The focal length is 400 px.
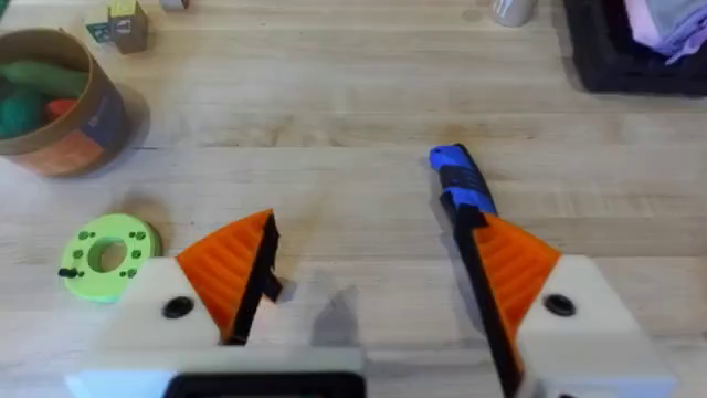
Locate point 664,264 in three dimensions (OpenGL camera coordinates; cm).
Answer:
(33.2, -7.8, -43.7)

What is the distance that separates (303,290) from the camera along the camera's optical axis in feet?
1.369

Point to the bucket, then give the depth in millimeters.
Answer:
(55, 105), 425 millimeters

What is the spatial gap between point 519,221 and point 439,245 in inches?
3.83

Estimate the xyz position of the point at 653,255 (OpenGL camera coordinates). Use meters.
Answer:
(0.322, -0.068, -0.441)

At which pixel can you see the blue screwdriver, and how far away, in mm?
(458, 181), 431 mm

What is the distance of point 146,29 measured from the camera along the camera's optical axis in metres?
0.552

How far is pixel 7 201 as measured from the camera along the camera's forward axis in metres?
0.448

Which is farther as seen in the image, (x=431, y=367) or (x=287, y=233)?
(x=287, y=233)

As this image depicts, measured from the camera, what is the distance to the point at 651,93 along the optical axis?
1.711ft

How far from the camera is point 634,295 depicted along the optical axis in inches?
16.66

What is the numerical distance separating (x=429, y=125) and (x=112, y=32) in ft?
1.385

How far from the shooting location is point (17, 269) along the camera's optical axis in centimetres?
41.8

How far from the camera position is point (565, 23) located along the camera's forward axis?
57.3 cm

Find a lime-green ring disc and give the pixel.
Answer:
(105, 257)

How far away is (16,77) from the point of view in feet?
1.386

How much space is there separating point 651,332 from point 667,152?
0.225m

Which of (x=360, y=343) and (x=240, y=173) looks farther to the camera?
(x=240, y=173)

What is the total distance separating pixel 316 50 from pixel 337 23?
0.183 ft
